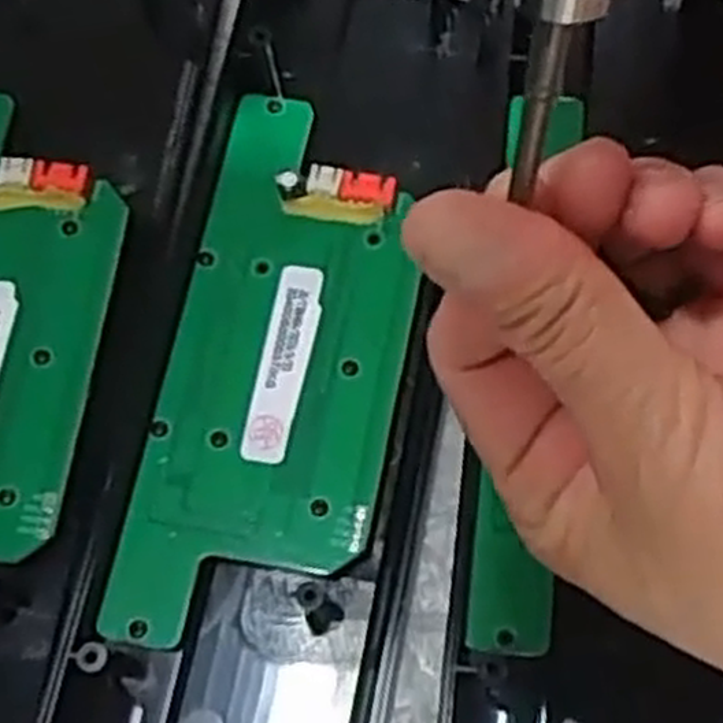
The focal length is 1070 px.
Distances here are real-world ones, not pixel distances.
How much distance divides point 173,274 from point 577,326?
0.449ft

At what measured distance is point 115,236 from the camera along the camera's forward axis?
0.270m

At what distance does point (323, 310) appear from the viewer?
0.260m

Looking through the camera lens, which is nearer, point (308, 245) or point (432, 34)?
point (308, 245)

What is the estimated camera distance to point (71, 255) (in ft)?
0.883

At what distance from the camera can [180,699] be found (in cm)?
23.7

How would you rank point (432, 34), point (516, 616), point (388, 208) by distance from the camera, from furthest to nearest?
point (432, 34), point (388, 208), point (516, 616)

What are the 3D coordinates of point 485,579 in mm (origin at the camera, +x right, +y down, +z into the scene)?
(27, 48, 235)

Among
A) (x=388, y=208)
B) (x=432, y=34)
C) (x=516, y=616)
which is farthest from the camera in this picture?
(x=432, y=34)

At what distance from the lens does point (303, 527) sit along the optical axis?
242mm

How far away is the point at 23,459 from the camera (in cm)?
25.2

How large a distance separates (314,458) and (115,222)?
78 mm

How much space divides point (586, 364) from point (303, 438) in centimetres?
10.6

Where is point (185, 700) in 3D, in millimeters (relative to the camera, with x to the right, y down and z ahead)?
(-38, 75, 237)

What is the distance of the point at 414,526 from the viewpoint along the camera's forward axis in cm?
25.0

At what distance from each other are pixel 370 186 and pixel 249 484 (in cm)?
7.7

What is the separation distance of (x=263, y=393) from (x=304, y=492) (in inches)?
1.02

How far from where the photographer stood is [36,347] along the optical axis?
0.858 ft

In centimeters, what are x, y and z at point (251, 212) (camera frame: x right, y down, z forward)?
(-2.7, -3.6, 27.0)

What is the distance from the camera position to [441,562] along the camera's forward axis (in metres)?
0.247

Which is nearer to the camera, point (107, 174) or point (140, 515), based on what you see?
point (140, 515)

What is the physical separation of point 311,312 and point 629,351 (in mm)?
117
